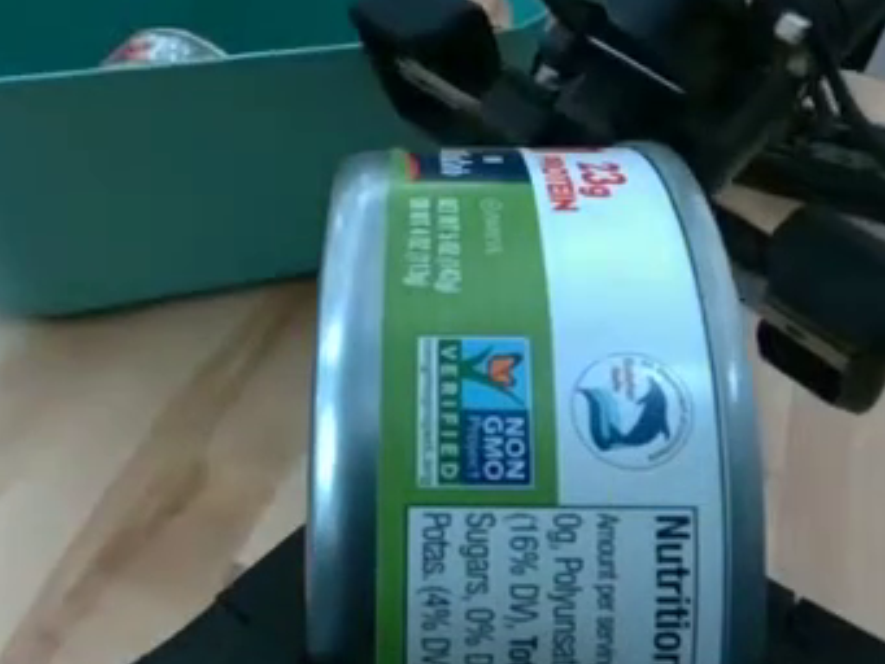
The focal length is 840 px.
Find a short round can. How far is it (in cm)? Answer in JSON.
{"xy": [543, 475], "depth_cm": 6.1}
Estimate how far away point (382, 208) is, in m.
0.08
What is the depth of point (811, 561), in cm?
30.6
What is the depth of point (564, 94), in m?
0.23
